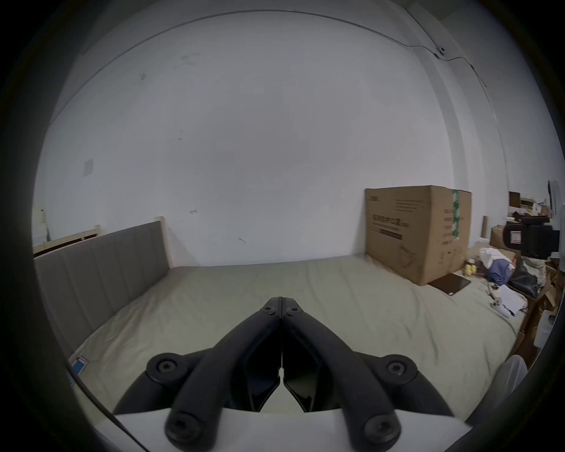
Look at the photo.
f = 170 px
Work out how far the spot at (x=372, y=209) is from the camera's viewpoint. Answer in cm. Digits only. 108.7
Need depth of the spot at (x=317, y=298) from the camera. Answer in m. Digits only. 0.669
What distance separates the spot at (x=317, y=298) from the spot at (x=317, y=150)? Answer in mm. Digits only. 936
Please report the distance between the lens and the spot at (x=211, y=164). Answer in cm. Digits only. 101.2
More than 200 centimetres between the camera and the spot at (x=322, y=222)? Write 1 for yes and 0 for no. 0
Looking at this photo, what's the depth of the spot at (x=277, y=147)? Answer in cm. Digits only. 104.1
